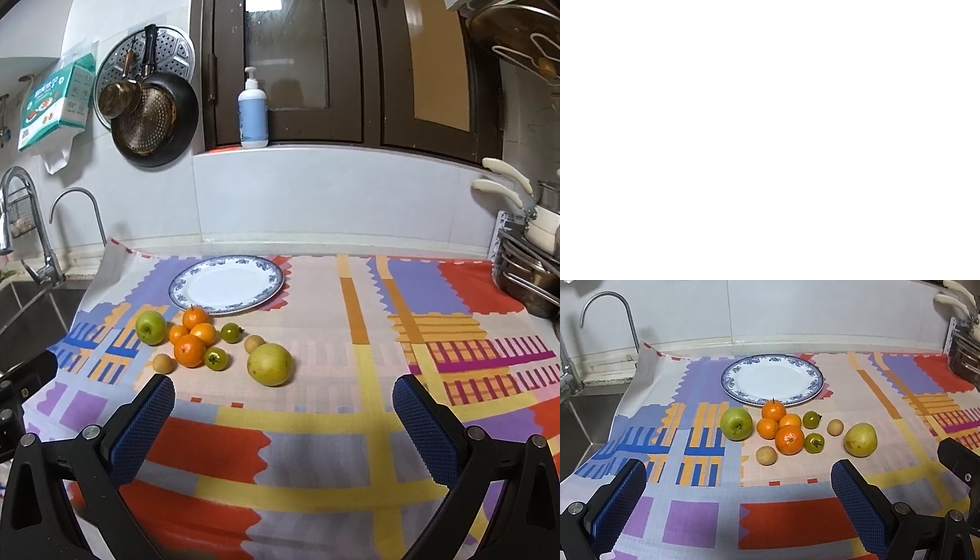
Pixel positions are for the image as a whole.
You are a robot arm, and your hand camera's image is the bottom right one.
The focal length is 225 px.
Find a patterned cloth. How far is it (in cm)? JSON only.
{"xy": [778, 525], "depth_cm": 22.0}
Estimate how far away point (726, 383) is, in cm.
46.8
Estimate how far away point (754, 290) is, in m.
0.497
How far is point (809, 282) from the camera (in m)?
0.477
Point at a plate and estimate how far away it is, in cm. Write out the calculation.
Location: (773, 379)
Opposite edges: (720, 381), (824, 381)
Span in pixels = 824 − 720 = 104 px
Physical span ≈ 21.8 cm
Distance = focal length × physical span ÷ span in pixels = 225 × 21.8 ÷ 104 = 47.2 cm
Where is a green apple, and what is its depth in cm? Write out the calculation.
Location: (737, 424)
Opposite edges: (737, 407), (737, 441)
Span in pixels = 441 − 407 = 34 px
Physical span ≈ 5.0 cm
Distance = focal length × physical span ÷ span in pixels = 225 × 5.0 ÷ 34 = 33.1 cm
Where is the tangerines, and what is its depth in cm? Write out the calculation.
Location: (783, 431)
Opposite edges: (787, 455), (791, 425)
Span in pixels = √((791 − 787)² + (455 − 425)²) = 30 px
Physical span ≈ 4.2 cm
Distance = focal length × physical span ÷ span in pixels = 225 × 4.2 ÷ 30 = 31.5 cm
